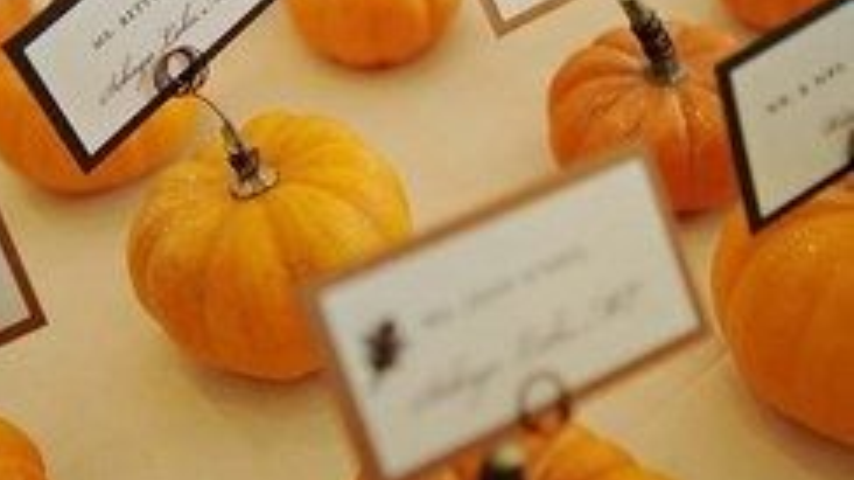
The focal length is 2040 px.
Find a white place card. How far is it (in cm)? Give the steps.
Location: (505, 313)
Edges: (337, 397), (673, 229)
Size in the image = sqrt((673 - 337)^2 + (397 - 229)^2) = 376 px
True size ≈ 7.9 cm
Distance = focal length * true size / size in the image = 2040 * 7.9 / 376 = 42.9 cm
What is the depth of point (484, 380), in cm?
43.2
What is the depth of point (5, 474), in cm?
49.6
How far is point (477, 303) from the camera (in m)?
0.43
